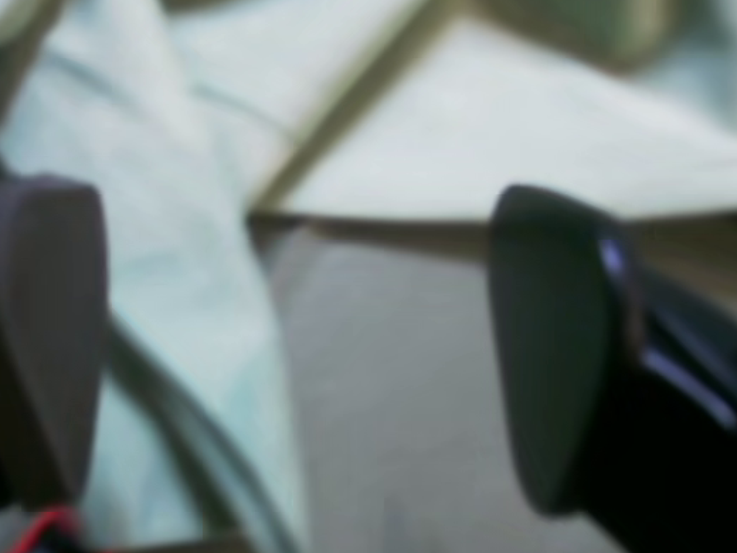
**Question:** How far away from the viewer does pixel (214,78) sit? Roughly is fine.
**Answer:** 7 in

**Question:** Camera-wise, pixel (274,440) or pixel (668,92), which is closer?
**Answer:** pixel (274,440)

**Question:** If I'm looking through this camera, how far away is pixel (285,282)? Roughly is fine.
**Answer:** 7 in

**Question:** What is the true 3D distance from pixel (668,92) to pixel (274,440)? Roughly is fine.
**Answer:** 4 in

**Question:** What's the camera depth reading for pixel (432,250)? Roughly is fine.
**Answer:** 7 in

**Question:** camera to pixel (322,148) distance pls
Roughly is fine.
**Answer:** 7 in

**Question:** depth of pixel (159,294)
Roughly is fine.
**Answer:** 6 in

